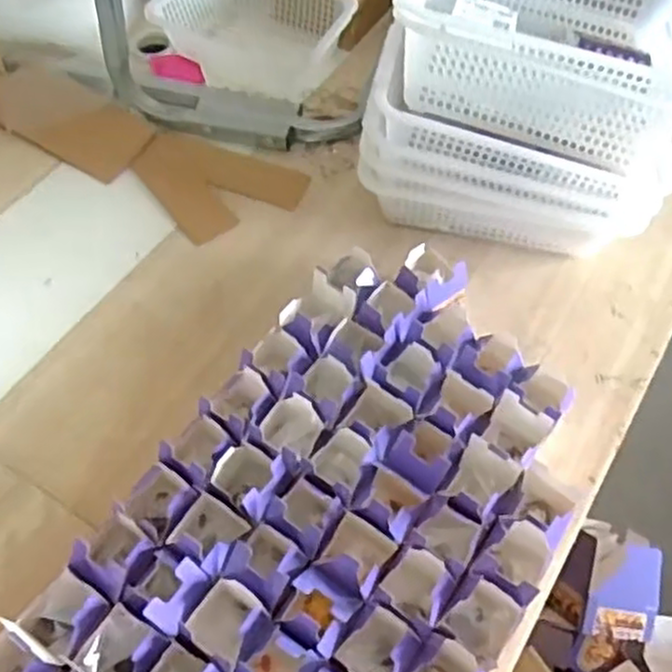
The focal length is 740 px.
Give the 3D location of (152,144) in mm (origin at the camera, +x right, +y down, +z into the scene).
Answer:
(-255, -267, 1033)

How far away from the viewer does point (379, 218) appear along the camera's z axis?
3.257ft

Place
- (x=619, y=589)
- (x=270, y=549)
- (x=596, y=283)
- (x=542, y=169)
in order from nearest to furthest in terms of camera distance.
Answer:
(x=270, y=549)
(x=542, y=169)
(x=596, y=283)
(x=619, y=589)

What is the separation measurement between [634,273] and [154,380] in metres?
0.614

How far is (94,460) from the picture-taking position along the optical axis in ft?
2.635

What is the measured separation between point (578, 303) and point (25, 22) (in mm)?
913

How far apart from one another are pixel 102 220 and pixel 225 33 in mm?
400

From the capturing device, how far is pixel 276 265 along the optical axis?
95.6cm

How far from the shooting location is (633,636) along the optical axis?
3.821 feet

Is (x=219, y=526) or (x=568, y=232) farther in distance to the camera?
(x=568, y=232)

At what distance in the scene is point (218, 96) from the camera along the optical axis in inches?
41.85

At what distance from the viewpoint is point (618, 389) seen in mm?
856

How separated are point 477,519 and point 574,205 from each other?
380 mm

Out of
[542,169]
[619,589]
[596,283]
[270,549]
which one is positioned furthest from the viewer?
[619,589]

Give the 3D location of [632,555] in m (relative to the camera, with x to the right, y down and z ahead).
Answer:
(0.477, 0.354, 1.191)

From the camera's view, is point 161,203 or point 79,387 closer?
point 79,387

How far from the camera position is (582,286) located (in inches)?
37.09

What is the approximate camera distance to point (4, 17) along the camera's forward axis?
3.663ft

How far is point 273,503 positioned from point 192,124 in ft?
1.940

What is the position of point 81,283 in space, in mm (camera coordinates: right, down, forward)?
(-312, -64, 921)

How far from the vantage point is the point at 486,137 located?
820mm

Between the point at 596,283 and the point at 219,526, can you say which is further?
the point at 596,283

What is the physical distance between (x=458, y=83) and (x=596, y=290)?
1.071 feet
